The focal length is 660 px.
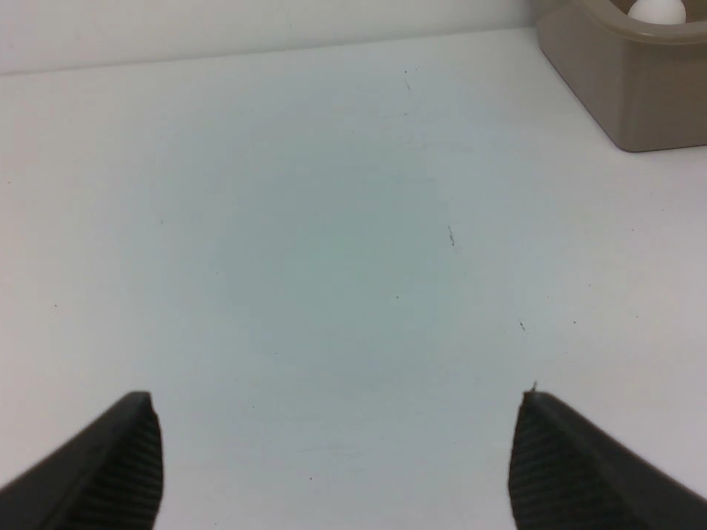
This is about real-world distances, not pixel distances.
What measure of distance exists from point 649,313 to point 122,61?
44.4 centimetres

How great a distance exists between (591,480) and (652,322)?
0.807ft

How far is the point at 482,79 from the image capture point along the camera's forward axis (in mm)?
492

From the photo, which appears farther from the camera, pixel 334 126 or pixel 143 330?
pixel 334 126

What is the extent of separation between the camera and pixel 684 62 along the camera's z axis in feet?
1.182

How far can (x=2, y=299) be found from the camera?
336 millimetres

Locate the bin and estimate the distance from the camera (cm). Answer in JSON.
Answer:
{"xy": [666, 95], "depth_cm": 38.1}

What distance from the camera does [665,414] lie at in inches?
10.82

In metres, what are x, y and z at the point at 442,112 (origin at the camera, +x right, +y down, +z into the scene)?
(0.060, -0.104, 0.458)

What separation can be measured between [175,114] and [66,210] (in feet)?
0.388

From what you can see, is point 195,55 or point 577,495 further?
point 195,55

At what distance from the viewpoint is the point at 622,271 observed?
33.7 cm

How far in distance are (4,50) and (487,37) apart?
390mm

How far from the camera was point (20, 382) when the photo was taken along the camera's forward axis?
29.6cm

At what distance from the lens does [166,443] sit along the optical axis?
27.0 centimetres

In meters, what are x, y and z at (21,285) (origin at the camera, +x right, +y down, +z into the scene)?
(-0.175, 0.011, 0.344)

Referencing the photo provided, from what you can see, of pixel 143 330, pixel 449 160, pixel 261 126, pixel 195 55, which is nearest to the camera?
pixel 143 330

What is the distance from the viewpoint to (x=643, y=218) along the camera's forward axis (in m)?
0.366
